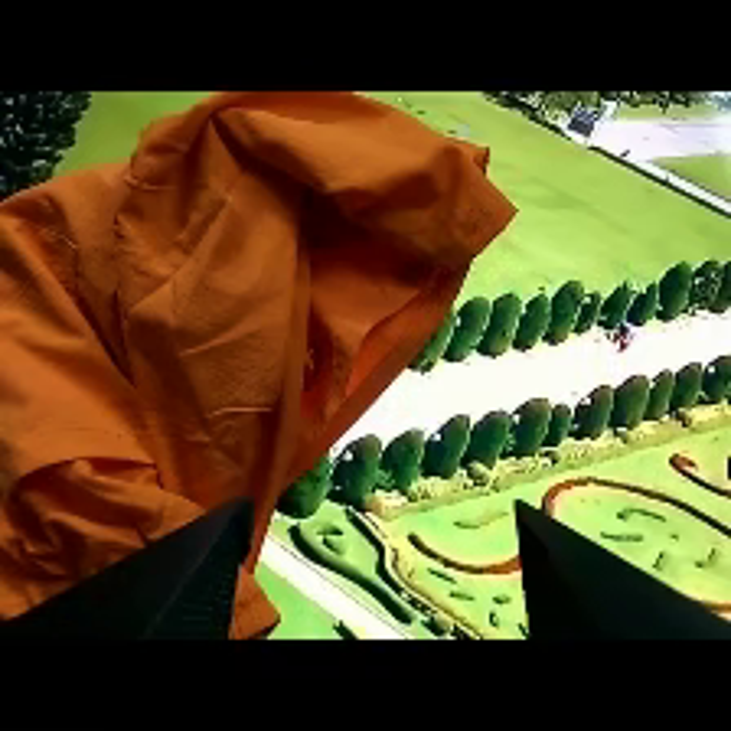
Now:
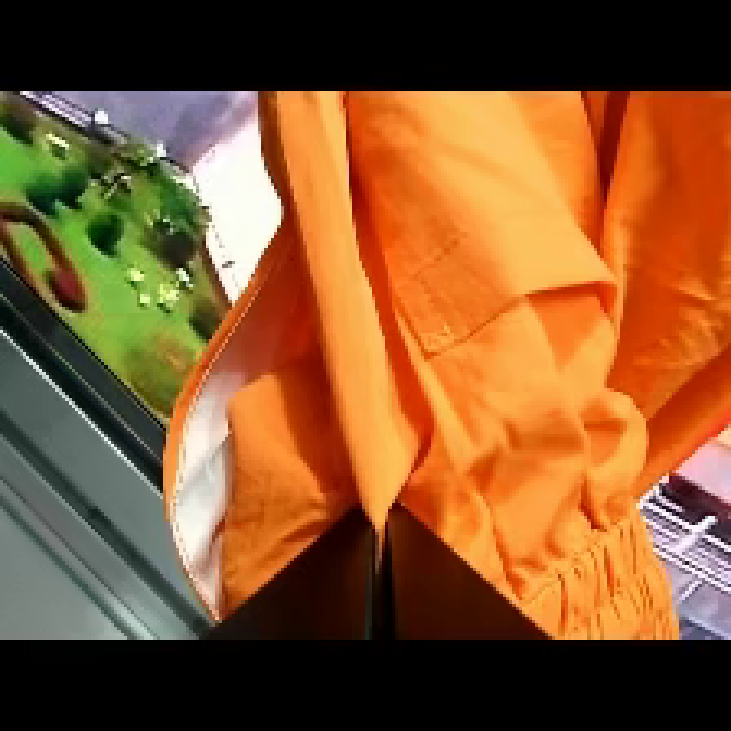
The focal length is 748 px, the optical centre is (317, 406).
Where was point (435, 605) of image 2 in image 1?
on the gripper
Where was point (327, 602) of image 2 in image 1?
on the gripper
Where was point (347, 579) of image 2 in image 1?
on the gripper
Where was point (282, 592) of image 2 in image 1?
on the gripper
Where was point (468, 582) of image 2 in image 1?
on the gripper
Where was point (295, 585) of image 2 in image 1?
on the gripper
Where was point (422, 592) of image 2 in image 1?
on the gripper
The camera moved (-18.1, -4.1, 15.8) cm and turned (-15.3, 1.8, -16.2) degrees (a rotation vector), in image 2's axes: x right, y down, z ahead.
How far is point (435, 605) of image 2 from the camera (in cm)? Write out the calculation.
In image 1: it moves with the camera, so can't triangulate
Depth: about 11.3 cm
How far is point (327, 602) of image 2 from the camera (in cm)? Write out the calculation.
In image 1: it moves with the camera, so can't triangulate
Depth: about 11.4 cm
